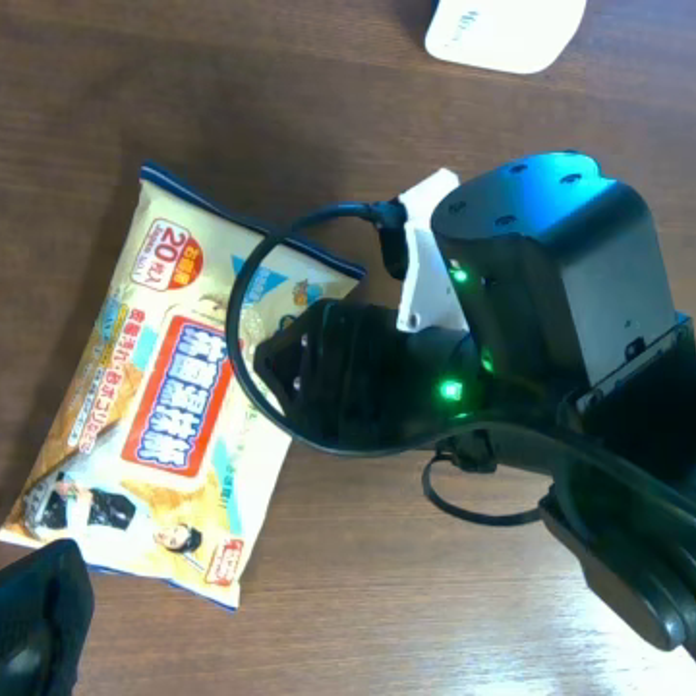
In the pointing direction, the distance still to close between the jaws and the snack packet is 0.21 meters.
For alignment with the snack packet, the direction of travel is left.
